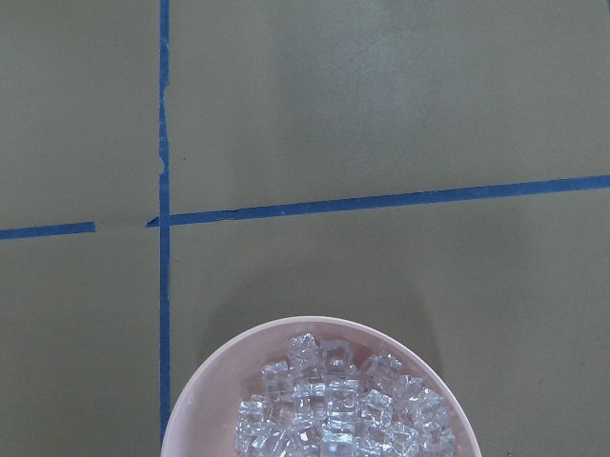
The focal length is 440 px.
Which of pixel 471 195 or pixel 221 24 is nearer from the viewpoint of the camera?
pixel 471 195

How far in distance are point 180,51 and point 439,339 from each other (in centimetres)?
36.2

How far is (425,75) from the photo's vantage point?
0.390 meters

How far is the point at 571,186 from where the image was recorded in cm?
35.7

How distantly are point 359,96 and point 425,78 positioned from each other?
0.194ft

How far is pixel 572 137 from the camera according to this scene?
362 millimetres

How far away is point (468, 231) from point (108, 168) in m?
0.342

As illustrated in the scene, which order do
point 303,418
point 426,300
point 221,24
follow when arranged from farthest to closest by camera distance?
point 221,24, point 426,300, point 303,418

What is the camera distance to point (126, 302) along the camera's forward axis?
414 mm

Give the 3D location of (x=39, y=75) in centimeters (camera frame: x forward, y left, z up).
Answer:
(46.3, 28.1, 16.0)

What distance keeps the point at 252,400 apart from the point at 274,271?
108 millimetres

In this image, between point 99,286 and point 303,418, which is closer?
point 303,418

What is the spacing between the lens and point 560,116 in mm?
365

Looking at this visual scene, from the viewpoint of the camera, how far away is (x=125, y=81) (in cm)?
44.3

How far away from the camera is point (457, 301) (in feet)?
1.188

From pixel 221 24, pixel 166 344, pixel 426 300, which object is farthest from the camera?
pixel 221 24

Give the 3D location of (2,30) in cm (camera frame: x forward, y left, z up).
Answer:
(48.0, 33.3, 21.5)

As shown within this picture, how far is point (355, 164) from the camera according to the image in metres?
0.391

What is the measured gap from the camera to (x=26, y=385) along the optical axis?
0.421 metres

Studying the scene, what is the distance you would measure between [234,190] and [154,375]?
183 millimetres

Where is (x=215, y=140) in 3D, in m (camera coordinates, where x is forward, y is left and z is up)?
(0.417, 0.085, 0.082)

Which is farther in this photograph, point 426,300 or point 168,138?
point 168,138

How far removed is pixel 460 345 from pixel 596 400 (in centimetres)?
10.6
